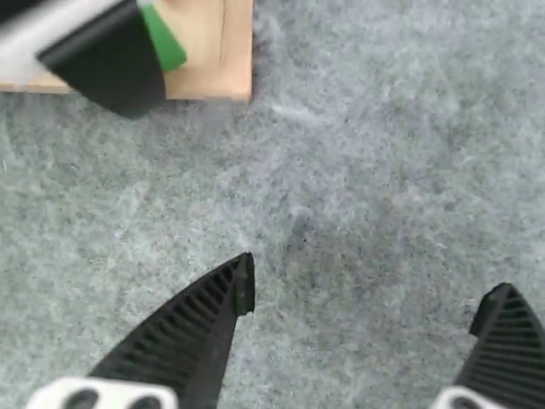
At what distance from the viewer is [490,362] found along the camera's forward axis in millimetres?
89

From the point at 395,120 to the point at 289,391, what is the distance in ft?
0.384

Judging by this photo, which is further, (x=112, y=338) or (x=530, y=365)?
(x=112, y=338)

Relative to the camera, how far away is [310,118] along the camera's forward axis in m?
0.155

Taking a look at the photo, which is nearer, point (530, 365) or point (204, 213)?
point (530, 365)

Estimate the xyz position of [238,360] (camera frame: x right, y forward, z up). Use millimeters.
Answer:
(-16, 152, -61)

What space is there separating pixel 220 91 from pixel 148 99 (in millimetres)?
33

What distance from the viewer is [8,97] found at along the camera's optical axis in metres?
0.147

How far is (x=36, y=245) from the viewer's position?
5.79 inches

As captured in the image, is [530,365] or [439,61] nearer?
[530,365]

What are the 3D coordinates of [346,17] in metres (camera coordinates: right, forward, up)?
(0.027, 0.158, 0.077)

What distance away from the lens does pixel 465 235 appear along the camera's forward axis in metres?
0.159

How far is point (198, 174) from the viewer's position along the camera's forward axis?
0.499 ft

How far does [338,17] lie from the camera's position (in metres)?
0.158

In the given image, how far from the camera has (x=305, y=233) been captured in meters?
0.154

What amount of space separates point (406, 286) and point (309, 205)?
5.2cm

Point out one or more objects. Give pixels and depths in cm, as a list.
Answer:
- green square (162, 38): 13.1 cm

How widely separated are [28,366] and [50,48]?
0.123 m
